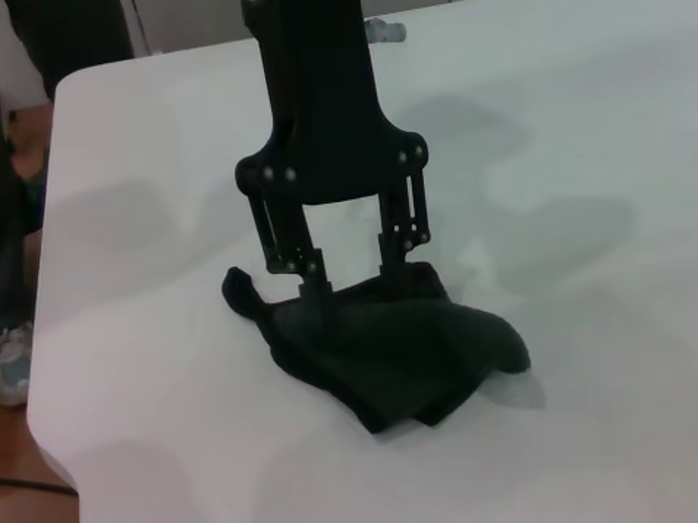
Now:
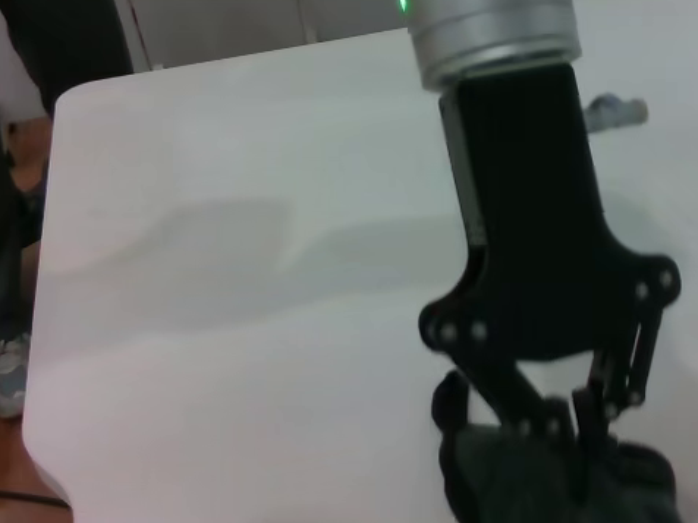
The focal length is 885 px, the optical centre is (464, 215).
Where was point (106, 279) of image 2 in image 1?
[107, 264]
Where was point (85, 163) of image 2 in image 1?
[85, 148]
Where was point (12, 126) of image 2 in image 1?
[13, 113]
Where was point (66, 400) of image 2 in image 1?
[69, 385]
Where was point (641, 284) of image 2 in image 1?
moved
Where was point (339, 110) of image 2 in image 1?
hidden
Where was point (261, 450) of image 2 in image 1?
[265, 433]
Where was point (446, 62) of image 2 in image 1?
moved
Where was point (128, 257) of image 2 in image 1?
[129, 242]
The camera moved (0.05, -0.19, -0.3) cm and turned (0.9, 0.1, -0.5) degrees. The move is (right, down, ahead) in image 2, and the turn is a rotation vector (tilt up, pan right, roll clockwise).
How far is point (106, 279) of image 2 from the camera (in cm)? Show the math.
Same point in image 1: (107, 264)
Lens distortion: small
Corrected for the turn = (107, 264) rotated by (-0.9, -0.1, 0.5) degrees = (104, 275)
Shift in y = 275 − 279 = -4 px, too small to triangulate
Depth by eye ≈ 49.4 cm
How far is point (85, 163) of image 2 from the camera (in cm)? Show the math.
Same point in image 1: (85, 148)
Lens distortion: small
Corrected for the turn = (85, 148) rotated by (-0.9, -0.1, 0.5) degrees = (84, 159)
Shift in y = 159 − 163 = -4 px, too small to triangulate
Depth by eye ≈ 59.5 cm
